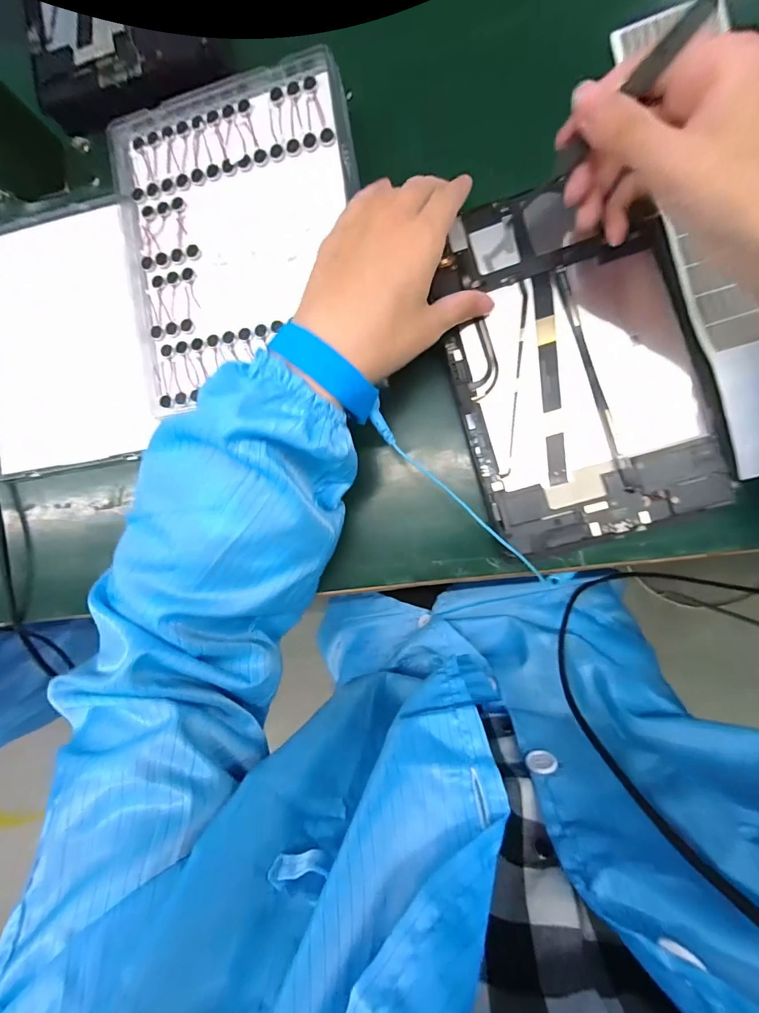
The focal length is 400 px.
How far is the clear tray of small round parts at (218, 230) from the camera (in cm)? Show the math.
Endpoints: (325, 47), (156, 415)
True size ≈ 28.1 cm
Size in pixels = √((325 − 156)² + (415 − 47)²) = 405 px
Depth = focal length × true size / size in pixels = 400 × 28.1 / 405 = 27.8 cm
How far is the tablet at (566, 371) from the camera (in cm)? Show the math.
Endpoints: (517, 195), (617, 536)
True size ≈ 23.4 cm
Size in pixels = √((617 − 517)² + (536 − 195)²) = 355 px
Depth = focal length × true size / size in pixels = 400 × 23.4 / 355 = 26.4 cm
